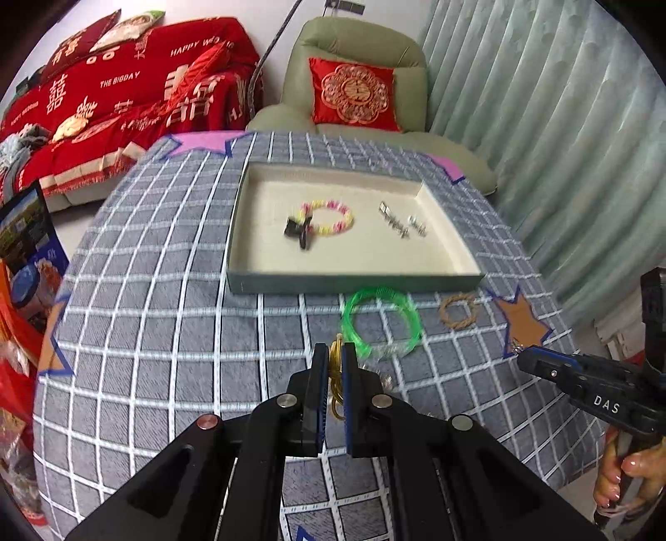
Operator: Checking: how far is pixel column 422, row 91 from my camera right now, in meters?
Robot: 1.058
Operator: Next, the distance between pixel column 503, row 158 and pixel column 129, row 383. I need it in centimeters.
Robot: 126.4
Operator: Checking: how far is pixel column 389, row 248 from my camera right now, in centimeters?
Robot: 31.3
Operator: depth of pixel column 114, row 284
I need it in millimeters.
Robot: 200
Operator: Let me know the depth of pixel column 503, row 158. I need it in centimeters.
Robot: 81.8
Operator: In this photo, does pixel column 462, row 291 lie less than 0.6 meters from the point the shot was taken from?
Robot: Yes.
